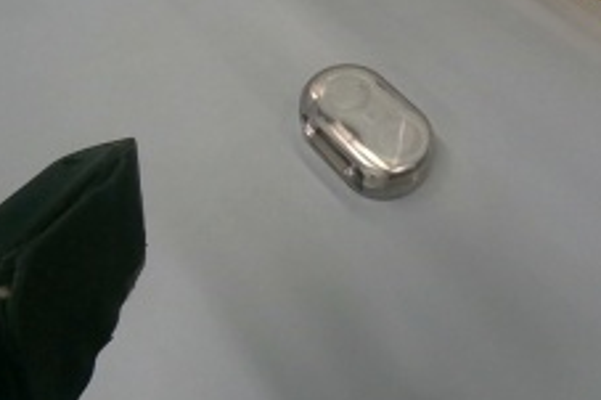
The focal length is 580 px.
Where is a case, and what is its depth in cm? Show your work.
Position in the image: (369, 128)
Edges: (313, 76), (417, 181)
Size in the image = √((417 − 313)² + (181 − 76)²) = 148 px
Actual size ≈ 6.4 cm
Depth = focal length × actual size / size in the image = 580 × 6.4 / 148 = 25.1 cm
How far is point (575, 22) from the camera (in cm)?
29.0
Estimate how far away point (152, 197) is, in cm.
24.2
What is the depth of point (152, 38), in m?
0.289
